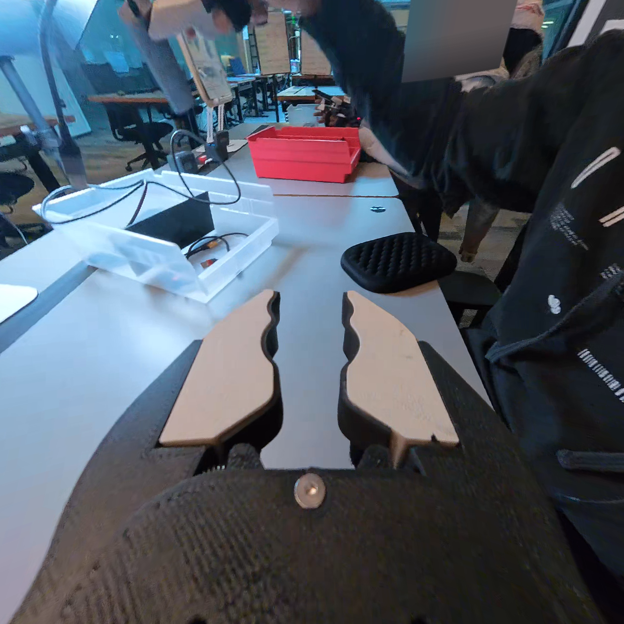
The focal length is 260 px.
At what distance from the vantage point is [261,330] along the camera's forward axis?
0.10 metres

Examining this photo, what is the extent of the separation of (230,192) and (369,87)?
273mm

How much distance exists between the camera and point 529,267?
0.28 metres

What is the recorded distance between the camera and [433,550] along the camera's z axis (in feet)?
0.14

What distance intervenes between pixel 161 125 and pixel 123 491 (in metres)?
4.15

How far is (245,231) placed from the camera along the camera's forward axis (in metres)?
0.51

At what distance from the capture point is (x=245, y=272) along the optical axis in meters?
0.44

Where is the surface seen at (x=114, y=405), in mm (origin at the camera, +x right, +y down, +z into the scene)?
(-201, 95, 266)

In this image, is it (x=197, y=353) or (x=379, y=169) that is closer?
(x=197, y=353)

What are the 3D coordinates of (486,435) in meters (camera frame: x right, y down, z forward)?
(0.043, 0.030, 0.064)

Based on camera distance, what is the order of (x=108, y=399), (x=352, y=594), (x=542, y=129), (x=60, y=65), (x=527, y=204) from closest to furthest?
1. (x=352, y=594)
2. (x=108, y=399)
3. (x=542, y=129)
4. (x=527, y=204)
5. (x=60, y=65)

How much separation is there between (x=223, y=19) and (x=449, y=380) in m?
0.34

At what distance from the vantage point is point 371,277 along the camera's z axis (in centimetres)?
39.1

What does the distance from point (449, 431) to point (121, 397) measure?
0.32 meters

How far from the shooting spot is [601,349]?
20.1 centimetres

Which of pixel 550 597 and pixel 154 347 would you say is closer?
pixel 550 597

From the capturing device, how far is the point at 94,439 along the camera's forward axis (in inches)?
9.54

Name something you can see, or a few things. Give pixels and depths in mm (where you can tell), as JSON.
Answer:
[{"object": "grey hub", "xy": [165, 71], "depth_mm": 272}, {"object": "red bin", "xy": [304, 158], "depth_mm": 714}, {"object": "clear plastic bin", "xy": [216, 270]}, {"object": "black chair armrest", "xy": [398, 260], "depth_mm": 419}, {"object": "grey table", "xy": [101, 337], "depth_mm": 333}]
